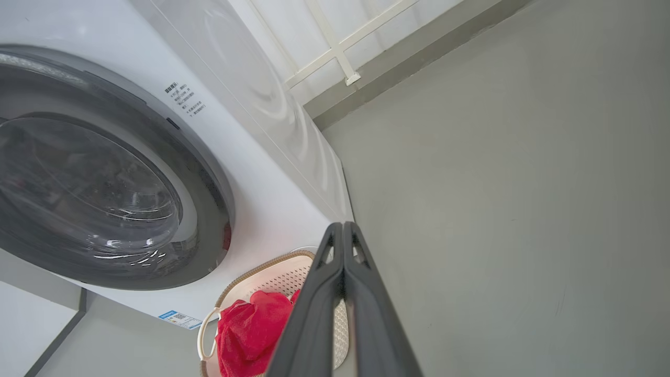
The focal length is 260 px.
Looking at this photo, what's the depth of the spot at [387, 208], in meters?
About 0.72 meters.
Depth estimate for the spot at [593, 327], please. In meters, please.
About 0.35 meters.
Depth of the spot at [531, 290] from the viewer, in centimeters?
About 42 centimeters.
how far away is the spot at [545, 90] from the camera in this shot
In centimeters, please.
About 67 centimeters.
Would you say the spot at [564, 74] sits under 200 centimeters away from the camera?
Yes.
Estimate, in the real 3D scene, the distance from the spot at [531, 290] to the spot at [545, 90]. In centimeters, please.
About 57 centimeters.
